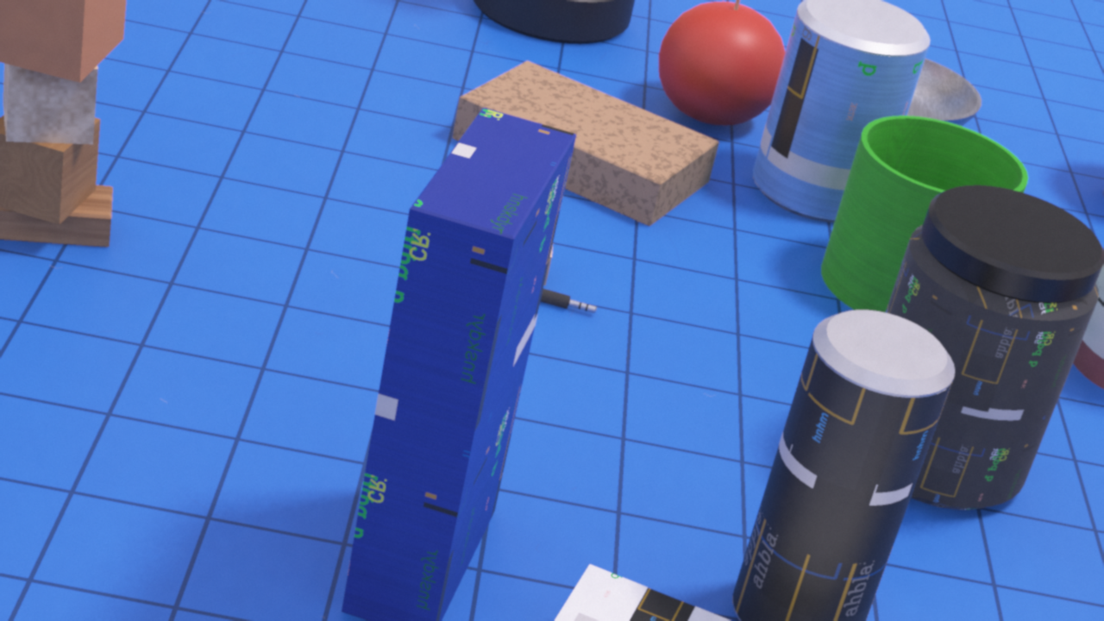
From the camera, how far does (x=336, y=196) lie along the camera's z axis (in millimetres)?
979

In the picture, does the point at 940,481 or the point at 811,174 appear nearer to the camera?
the point at 940,481

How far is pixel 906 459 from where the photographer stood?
0.69 m

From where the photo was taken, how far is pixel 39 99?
0.84 metres

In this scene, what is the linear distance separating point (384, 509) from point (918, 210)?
0.37 m

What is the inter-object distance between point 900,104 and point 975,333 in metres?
0.26

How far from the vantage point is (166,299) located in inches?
34.18

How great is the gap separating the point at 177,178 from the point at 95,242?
0.08m

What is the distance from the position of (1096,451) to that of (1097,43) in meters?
0.56

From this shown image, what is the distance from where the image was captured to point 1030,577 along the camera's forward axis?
0.81 m

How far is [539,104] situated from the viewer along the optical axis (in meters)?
1.05

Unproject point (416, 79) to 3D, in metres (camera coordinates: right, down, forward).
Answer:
(-0.080, -0.136, 1.114)

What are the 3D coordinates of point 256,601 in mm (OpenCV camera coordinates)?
(-111, 109, 708)

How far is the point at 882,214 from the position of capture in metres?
0.95

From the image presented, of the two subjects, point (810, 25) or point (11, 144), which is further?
point (810, 25)

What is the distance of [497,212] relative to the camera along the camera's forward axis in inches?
24.69

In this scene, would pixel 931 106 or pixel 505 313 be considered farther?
pixel 931 106
